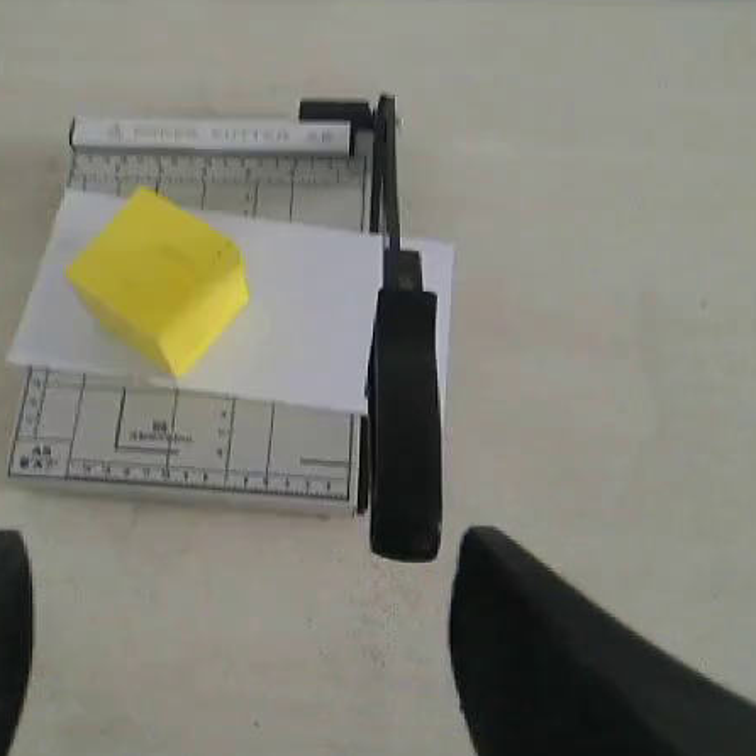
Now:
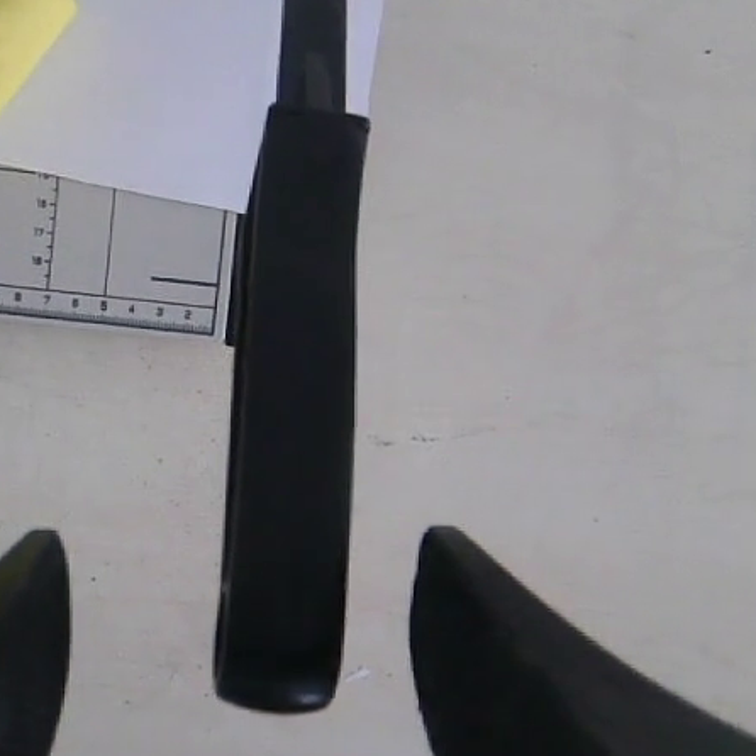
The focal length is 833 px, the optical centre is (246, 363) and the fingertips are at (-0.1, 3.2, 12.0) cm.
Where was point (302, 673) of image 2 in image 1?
[417, 532]
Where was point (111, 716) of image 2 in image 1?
out of view
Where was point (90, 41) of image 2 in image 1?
[257, 315]
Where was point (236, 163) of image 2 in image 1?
[353, 376]
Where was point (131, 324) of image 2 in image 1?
[287, 494]
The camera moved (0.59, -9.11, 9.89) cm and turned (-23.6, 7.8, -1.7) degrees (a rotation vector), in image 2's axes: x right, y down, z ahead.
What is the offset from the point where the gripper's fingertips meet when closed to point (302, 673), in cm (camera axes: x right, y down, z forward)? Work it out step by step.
In image 1: (417, 532)
Lens distortion: small
With the camera's turn undone = (417, 532) rotated by (23.6, -7.8, 1.7) degrees = (300, 187)
Disparity in y = 187 - 673 = -486 px
Pixels from centre = 187 - 363 = -176 px
Depth = (focal length * move down - pixels from centre * move ahead) / disparity = (833 * (-9.11) - (-176) * 9.89) / (-486) = (-7588.63 - (-1740.64)) / (-486) = -5847.99 / (-486) = 12.0 cm
Right of the camera = (x - centre x) * depth / focal length = (302 - 246) * 12.0 / 833 = 0.8 cm
Down from the camera = (y - centre y) * depth / focal length = (673 - 363) * 12.0 / 833 = 4.5 cm
From the fingertips = (right, down, depth) - fingertips = (0.8, 4.5, 12.0) - (-0.1, 3.2, 12.0) = (0.9, 1.3, 0.0) cm
Between the fingers? maybe
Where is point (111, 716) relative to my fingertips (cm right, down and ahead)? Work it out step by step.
In image 1: out of view, so can't triangulate
Depth by eye ≈ 34.6 cm
Right of the camera ≈ -5.6 cm
Down from the camera ≈ 14.5 cm
From the fingertips = (right, down, depth) - fingertips = (-5.6, 14.5, 34.6) - (-0.1, 3.2, 12.0) = (-5.5, 11.3, 22.6) cm
Between the fingers? no
